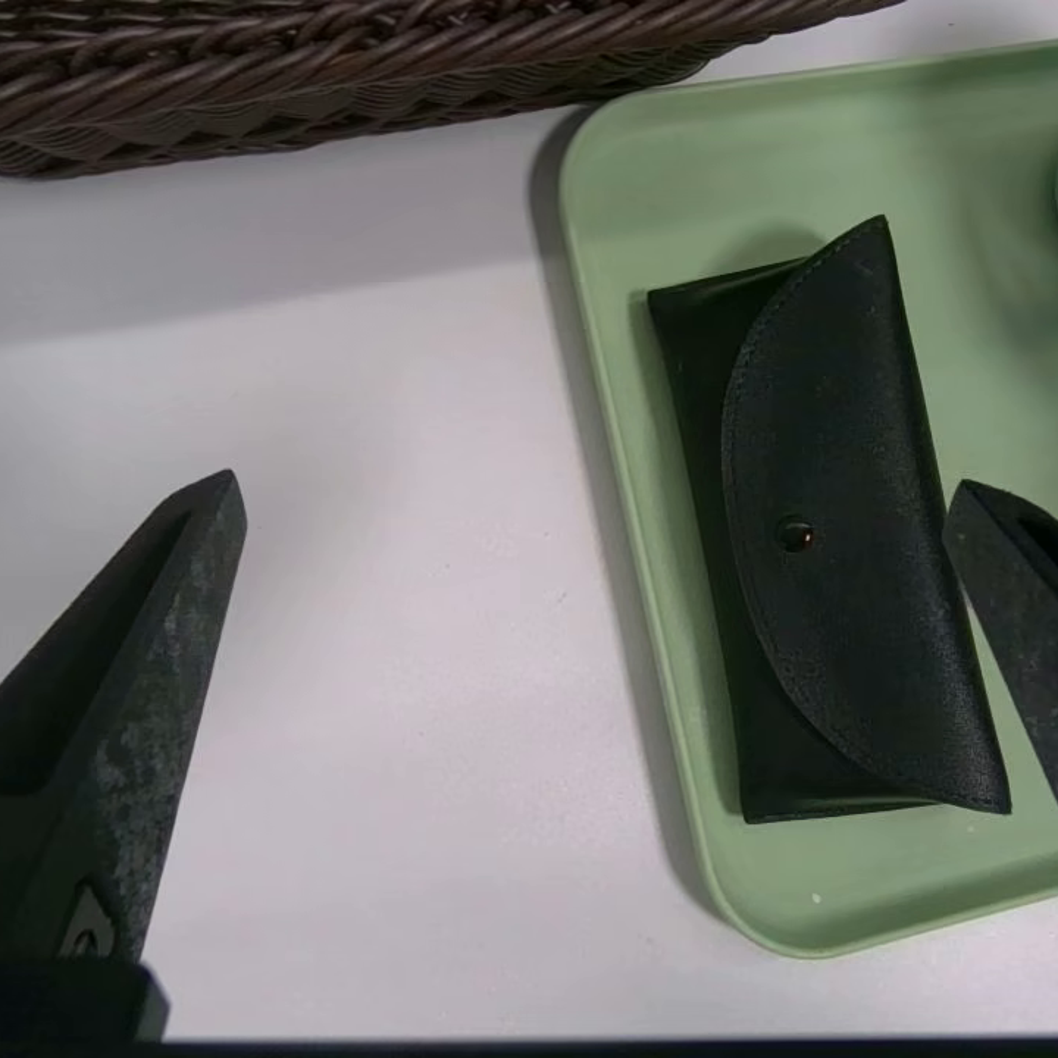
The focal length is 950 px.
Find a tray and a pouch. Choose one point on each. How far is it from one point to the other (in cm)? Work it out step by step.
Tray: pixel (901, 880), depth ≈ 28.7 cm
Pouch: pixel (844, 545), depth ≈ 26.2 cm
Gap across the image ≈ 10.6 cm
Depth gap = 28.7 − 26.2 = 2.5 cm
Distance = √(gap across the image² + depth gap²) = √(10.6² + 2.5²) = 10.9 cm
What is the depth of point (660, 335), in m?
0.292
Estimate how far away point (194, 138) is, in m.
0.271
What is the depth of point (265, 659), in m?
0.276
